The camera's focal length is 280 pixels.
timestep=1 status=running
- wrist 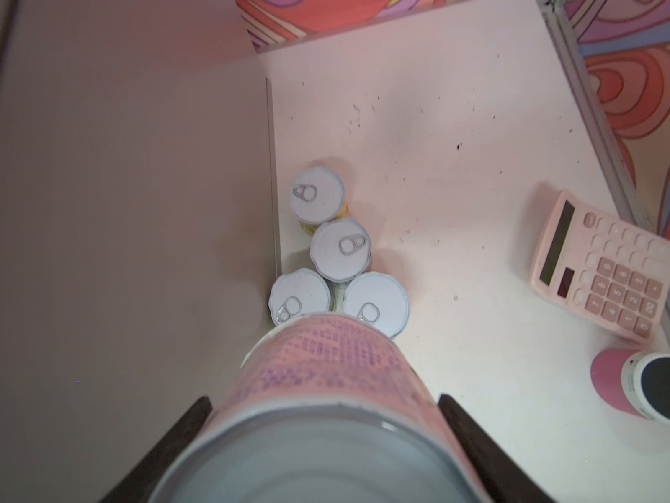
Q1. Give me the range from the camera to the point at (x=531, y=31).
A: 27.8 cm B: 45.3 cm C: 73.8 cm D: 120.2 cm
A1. B

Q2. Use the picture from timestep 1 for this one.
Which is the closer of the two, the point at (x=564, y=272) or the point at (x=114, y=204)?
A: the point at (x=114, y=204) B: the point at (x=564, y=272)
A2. A

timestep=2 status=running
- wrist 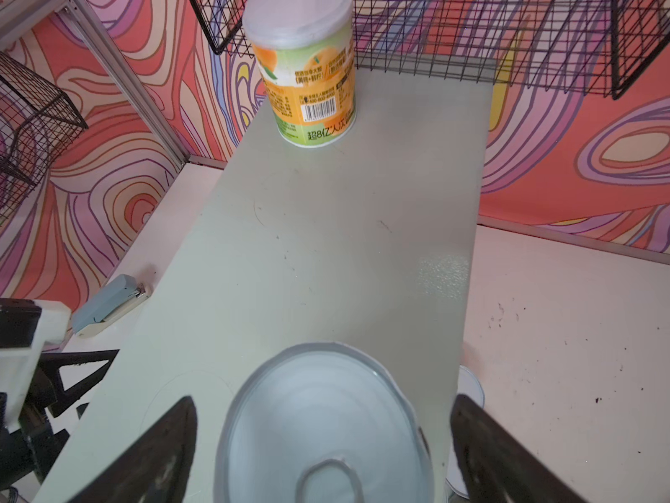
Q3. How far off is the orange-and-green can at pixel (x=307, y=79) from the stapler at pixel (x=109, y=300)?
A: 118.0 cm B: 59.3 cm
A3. B

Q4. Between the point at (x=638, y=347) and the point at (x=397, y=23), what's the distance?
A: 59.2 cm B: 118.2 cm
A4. A

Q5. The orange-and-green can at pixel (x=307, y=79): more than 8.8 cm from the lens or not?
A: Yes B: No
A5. A

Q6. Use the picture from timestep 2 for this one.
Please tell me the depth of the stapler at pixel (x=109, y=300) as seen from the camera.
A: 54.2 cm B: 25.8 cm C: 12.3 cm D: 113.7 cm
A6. A

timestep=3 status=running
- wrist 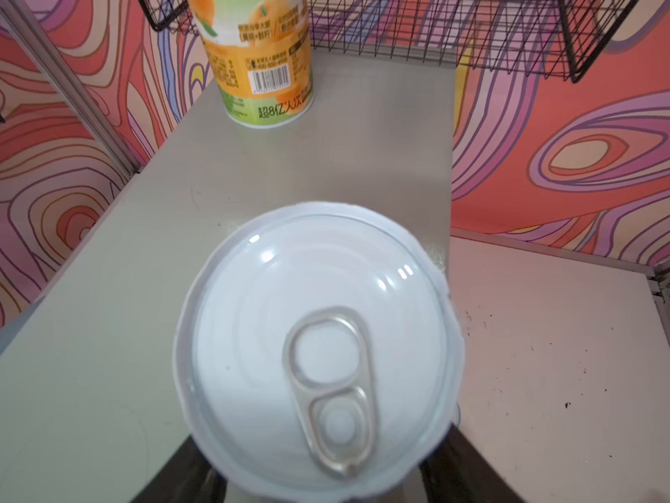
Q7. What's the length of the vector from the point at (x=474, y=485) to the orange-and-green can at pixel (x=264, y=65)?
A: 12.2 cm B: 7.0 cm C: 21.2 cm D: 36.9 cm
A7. C

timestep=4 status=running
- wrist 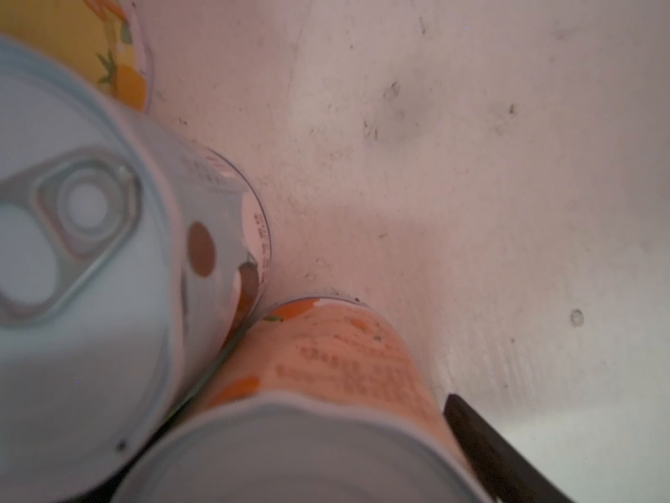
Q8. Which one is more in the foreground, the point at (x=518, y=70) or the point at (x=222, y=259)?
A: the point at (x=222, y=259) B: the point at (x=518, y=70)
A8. A

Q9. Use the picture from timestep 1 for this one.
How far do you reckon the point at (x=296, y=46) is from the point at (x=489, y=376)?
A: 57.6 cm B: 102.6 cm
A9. A

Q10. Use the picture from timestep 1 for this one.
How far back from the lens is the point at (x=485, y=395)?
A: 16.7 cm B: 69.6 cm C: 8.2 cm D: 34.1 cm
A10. D

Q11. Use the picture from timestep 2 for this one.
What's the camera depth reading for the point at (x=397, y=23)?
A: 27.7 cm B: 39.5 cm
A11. B

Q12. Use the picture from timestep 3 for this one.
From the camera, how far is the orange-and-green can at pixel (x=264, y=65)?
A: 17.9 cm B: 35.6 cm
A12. A

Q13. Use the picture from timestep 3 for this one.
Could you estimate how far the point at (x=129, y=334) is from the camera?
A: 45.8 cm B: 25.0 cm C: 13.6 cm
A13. C

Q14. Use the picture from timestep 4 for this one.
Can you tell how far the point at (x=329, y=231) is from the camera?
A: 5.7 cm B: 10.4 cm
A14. B

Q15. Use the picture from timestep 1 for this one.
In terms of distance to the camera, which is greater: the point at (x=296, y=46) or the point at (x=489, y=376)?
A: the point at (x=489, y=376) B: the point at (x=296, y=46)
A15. B

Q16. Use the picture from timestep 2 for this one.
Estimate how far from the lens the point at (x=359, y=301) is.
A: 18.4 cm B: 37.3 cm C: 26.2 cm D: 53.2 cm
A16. A

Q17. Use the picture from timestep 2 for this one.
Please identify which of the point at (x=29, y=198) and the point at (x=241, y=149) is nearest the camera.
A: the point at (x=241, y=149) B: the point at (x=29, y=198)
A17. A

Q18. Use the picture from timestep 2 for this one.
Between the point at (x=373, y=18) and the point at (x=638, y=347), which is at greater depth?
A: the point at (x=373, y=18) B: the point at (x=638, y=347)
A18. B

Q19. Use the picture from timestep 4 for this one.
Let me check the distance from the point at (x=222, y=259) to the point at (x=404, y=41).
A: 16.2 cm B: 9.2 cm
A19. B

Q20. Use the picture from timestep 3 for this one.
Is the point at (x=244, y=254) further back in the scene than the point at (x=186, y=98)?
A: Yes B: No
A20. B

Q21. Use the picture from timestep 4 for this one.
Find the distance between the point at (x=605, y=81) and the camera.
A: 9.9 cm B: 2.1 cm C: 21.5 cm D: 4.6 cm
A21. A

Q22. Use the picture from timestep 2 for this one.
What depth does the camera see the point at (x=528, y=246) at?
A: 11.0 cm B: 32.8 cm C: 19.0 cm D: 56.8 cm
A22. D

